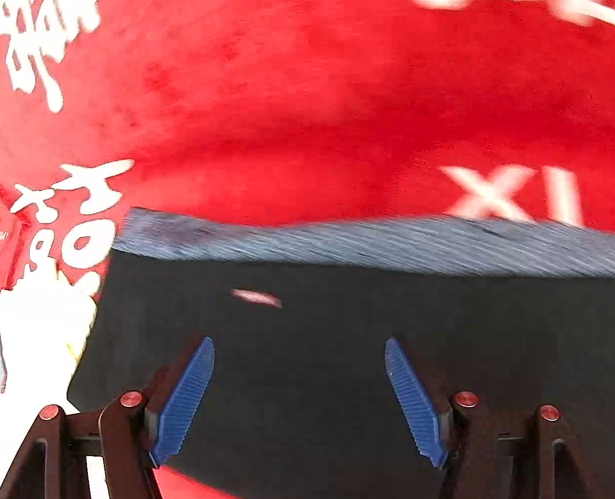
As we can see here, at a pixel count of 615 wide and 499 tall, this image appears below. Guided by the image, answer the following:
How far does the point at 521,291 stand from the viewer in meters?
0.140

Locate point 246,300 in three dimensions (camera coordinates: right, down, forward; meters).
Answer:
(-0.040, 0.033, 0.195)

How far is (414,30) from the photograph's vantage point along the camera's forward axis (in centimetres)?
12.5

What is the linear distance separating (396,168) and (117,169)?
30.5cm

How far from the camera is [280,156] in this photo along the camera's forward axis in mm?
253

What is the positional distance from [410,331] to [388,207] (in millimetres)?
100

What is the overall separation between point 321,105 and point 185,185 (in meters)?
0.165

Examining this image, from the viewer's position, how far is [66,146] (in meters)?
0.255

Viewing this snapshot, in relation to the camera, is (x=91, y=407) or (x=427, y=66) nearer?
(x=427, y=66)

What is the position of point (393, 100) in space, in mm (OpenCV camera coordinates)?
(57, -98, 178)

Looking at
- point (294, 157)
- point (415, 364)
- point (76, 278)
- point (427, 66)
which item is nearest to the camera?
point (415, 364)

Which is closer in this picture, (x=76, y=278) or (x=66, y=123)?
(x=66, y=123)

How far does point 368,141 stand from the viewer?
0.222 meters

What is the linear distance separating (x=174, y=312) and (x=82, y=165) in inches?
9.88

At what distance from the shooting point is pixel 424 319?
159 mm

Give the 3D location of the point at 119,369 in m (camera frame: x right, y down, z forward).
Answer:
(-0.155, 0.099, 0.203)

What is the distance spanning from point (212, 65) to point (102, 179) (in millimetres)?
260

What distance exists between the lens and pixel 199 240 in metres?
0.208

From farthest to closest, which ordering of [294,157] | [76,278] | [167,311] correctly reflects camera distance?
[76,278]
[294,157]
[167,311]

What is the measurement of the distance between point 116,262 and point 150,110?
5.39 inches

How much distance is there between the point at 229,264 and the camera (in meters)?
0.203

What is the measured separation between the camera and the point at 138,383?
19.5 cm

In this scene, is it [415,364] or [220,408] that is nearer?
[415,364]
